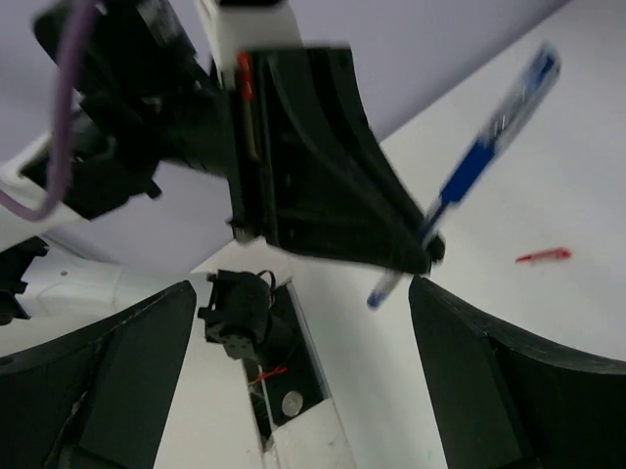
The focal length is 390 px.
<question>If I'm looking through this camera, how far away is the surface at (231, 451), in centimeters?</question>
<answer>49 cm</answer>
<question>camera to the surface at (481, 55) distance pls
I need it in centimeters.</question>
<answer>66 cm</answer>
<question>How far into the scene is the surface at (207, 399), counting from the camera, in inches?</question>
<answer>22 in</answer>
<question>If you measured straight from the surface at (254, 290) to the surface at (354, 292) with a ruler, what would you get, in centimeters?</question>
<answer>14 cm</answer>
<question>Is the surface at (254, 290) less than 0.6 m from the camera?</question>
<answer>yes</answer>
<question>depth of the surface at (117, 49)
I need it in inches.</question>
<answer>8 in</answer>
